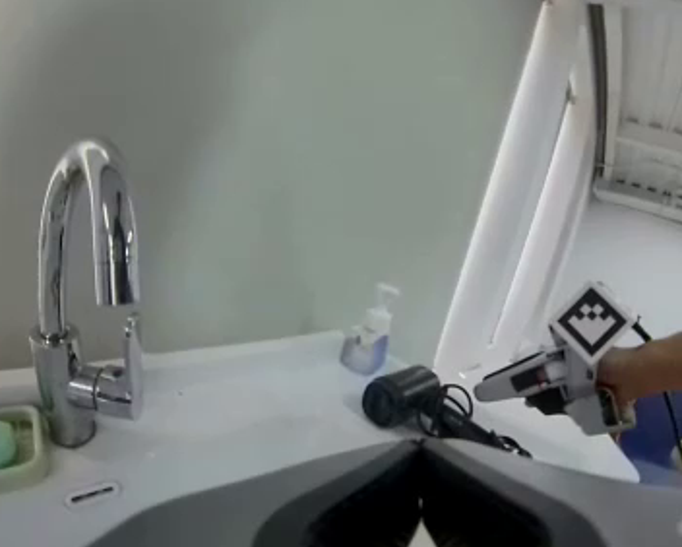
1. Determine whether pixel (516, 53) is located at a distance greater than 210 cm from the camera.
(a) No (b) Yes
(a) No
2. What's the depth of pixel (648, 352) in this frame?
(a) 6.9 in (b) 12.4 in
(a) 6.9 in
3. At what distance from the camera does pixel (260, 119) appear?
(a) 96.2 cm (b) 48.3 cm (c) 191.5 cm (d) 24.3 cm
(b) 48.3 cm
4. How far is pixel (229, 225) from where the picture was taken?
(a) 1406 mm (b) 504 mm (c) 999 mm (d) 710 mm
(b) 504 mm
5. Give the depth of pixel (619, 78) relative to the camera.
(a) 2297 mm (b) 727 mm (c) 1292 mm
(c) 1292 mm
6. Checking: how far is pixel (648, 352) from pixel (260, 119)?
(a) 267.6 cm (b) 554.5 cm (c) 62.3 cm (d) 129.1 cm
(c) 62.3 cm
